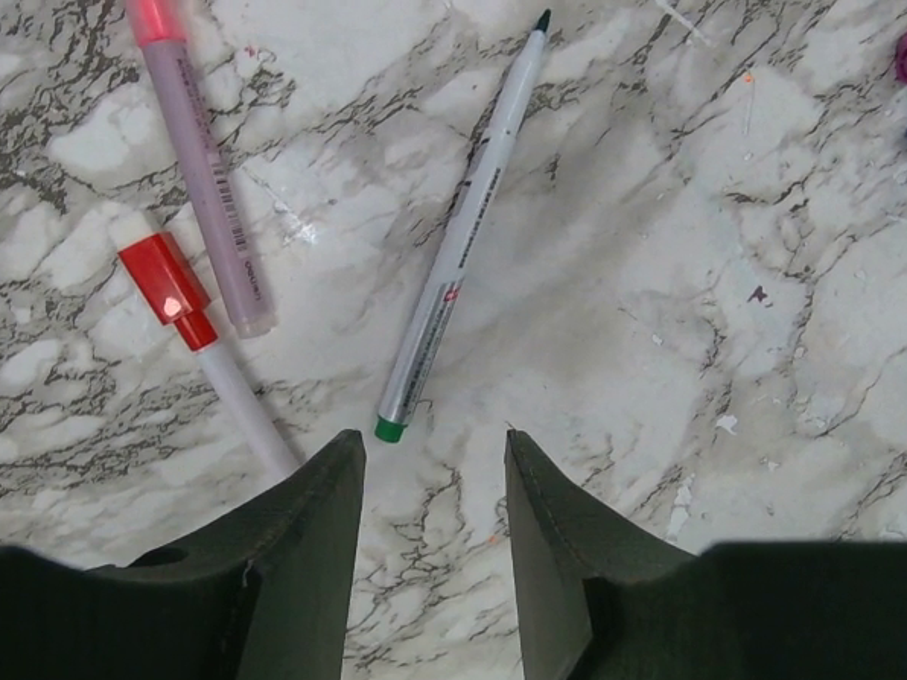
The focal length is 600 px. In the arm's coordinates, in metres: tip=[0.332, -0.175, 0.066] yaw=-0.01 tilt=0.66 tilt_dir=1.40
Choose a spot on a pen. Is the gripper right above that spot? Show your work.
Pen: at (159, 31)
Going straight down, the gripper lands at: (425, 397)
Gap right in the picture ≈ -0.068 m
Gap up in the picture ≈ 0.103 m
Picture right, in the arm's axes = (cos(yaw), sin(yaw)) = (cos(-0.01), sin(-0.01)) = (1.000, -0.010)
Picture up, in the arm's axes = (-sin(yaw), cos(yaw)) = (0.010, 1.000)
Move = gap right · picture right + gap up · picture up = -0.068 · (1.000, -0.010) + 0.103 · (0.010, 1.000) = (-0.067, 0.104) m
Target = tip + move = (0.332, -0.175) + (-0.067, 0.104) = (0.265, -0.071) m
Distance to move = √((-0.067)² + 0.104²) = 0.124 m
Lined up (within 0.02 m)? 0.124 ≥ 0.02, so no
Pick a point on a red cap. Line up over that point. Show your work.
Red cap: at (155, 262)
Going straight down, the gripper lands at: (425, 397)
Gap right in the picture ≈ -0.075 m
Gap up in the picture ≈ 0.044 m
Picture right, in the arm's axes = (cos(yaw), sin(yaw)) = (cos(-0.01), sin(-0.01)) = (1.000, -0.010)
Picture up, in the arm's axes = (-sin(yaw), cos(yaw)) = (0.010, 1.000)
Move = gap right · picture right + gap up · picture up = -0.075 · (1.000, -0.010) + 0.044 · (0.010, 1.000) = (-0.075, 0.045) m
Target = tip + move = (0.332, -0.175) + (-0.075, 0.045) = (0.257, -0.130) m
Distance to move = √((-0.075)² + 0.045²) = 0.087 m
Lined up before moving (within 0.02 m)? 0.087 ≥ 0.02, so no
